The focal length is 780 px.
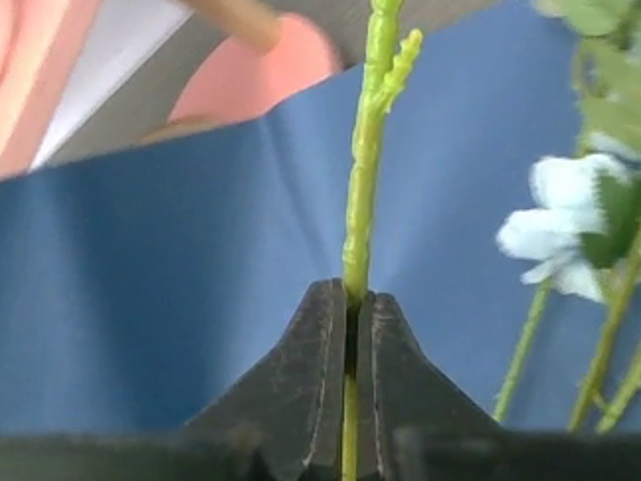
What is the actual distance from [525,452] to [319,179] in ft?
1.338

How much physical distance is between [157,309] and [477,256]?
164 mm

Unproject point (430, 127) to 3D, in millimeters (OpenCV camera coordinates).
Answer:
(60, -61, 417)

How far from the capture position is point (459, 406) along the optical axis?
0.089m

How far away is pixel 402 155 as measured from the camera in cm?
42.1

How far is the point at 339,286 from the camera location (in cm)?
14.3

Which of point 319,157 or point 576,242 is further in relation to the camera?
point 319,157

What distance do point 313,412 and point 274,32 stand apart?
46.6cm

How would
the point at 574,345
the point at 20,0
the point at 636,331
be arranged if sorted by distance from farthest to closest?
the point at 20,0
the point at 574,345
the point at 636,331

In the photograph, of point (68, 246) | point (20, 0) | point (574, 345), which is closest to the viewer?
point (574, 345)

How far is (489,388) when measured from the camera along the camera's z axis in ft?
1.176

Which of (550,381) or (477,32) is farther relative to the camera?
(477,32)

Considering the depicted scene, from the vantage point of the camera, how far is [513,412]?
345 millimetres

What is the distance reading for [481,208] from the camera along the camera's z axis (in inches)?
15.29

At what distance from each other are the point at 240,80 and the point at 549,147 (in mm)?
251

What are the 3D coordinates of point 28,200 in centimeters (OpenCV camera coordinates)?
(-13.3, -1.8, 36.1)

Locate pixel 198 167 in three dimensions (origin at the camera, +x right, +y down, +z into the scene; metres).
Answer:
(-0.066, -0.040, 0.425)

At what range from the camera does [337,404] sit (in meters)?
0.090

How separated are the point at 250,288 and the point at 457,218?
122mm

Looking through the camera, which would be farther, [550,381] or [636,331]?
[550,381]

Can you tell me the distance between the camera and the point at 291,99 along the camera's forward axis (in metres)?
0.442

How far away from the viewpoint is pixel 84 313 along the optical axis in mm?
377

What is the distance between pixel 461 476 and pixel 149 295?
1.239 feet
